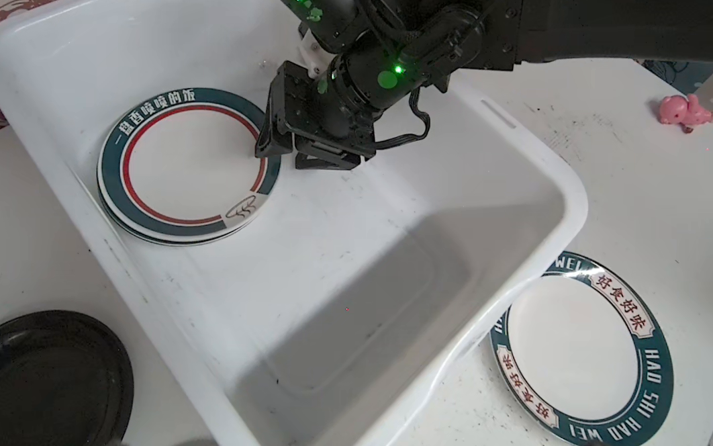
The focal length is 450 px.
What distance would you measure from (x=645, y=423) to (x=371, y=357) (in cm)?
25.4

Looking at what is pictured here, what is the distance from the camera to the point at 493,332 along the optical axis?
0.444 m

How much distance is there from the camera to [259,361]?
40.7 cm

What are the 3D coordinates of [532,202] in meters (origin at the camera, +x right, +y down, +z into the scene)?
(0.148, -0.017, 0.383)

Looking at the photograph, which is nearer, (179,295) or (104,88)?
(179,295)

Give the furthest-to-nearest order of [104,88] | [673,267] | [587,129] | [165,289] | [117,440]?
1. [587,129]
2. [673,267]
3. [104,88]
4. [165,289]
5. [117,440]

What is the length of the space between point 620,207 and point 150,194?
0.532 meters

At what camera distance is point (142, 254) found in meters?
0.426

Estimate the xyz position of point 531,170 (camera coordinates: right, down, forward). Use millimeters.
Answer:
(143, -41, 372)

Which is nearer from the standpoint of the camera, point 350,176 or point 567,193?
point 567,193

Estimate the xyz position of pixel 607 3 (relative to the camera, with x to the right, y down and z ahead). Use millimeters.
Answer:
(136, -112, 242)

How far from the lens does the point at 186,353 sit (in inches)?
10.41

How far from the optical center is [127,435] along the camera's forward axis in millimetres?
371

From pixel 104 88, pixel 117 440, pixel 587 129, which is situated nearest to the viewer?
pixel 117 440

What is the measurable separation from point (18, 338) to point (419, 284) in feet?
1.169

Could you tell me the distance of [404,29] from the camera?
0.980 ft

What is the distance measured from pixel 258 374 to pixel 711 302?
489mm

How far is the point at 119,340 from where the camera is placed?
1.265ft

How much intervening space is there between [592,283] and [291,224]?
32.2cm

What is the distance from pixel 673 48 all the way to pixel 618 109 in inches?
16.93

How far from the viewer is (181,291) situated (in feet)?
1.390

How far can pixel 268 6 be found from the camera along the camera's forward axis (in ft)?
1.657

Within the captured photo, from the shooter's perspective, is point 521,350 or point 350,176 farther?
point 350,176
